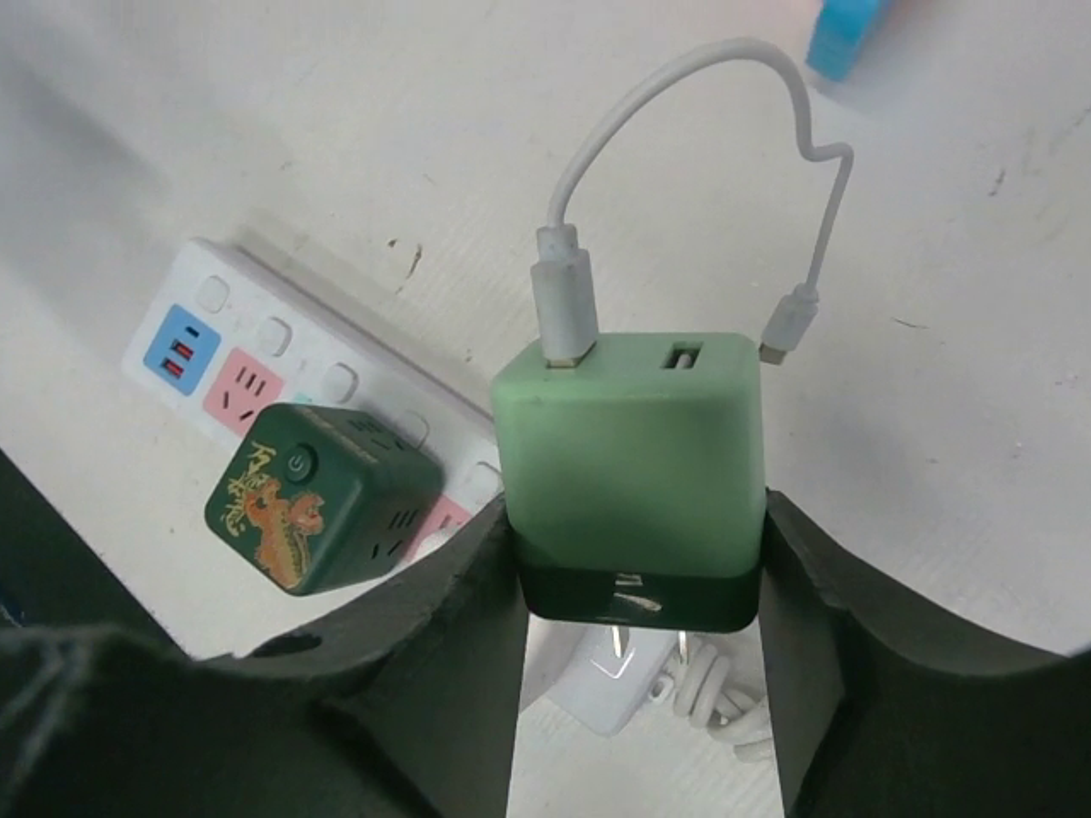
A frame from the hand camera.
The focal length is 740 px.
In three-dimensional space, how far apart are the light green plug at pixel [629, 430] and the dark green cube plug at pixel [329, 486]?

approx. 188 mm

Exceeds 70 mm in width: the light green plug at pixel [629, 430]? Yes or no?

no

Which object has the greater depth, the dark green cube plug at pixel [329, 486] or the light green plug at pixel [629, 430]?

the dark green cube plug

